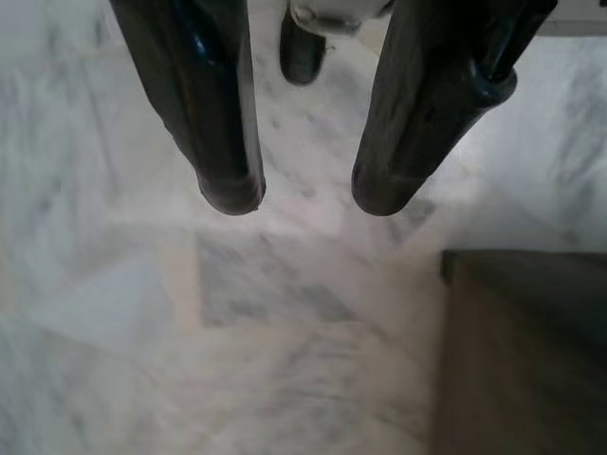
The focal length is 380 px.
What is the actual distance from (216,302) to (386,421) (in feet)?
1.495

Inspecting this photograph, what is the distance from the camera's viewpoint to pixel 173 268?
65.2 cm

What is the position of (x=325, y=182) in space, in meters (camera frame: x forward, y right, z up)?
(0.645, 0.033, 0.073)

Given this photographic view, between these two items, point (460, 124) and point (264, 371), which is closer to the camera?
point (460, 124)

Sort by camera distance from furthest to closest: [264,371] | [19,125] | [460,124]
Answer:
1. [264,371]
2. [19,125]
3. [460,124]

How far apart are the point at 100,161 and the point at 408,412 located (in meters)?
0.783

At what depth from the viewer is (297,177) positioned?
0.639 m

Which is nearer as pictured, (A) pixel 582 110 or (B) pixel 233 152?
(B) pixel 233 152

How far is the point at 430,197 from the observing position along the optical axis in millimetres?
667

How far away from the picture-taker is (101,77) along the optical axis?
0.599 metres

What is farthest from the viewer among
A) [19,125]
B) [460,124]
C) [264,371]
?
[264,371]

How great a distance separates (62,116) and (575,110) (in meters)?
0.875

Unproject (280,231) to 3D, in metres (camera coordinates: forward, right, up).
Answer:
(0.652, -0.045, -0.011)

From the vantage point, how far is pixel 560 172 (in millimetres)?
682

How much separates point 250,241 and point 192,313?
0.172 metres

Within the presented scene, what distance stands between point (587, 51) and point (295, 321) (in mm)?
697

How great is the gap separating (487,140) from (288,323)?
1.581ft

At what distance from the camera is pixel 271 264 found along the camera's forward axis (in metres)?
0.661

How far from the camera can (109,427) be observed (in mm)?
786

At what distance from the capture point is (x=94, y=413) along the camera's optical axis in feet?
2.574

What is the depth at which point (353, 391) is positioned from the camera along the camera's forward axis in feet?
2.536

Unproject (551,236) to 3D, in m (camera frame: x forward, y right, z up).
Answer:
(0.713, 0.468, -0.021)

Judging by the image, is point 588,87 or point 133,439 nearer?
point 588,87
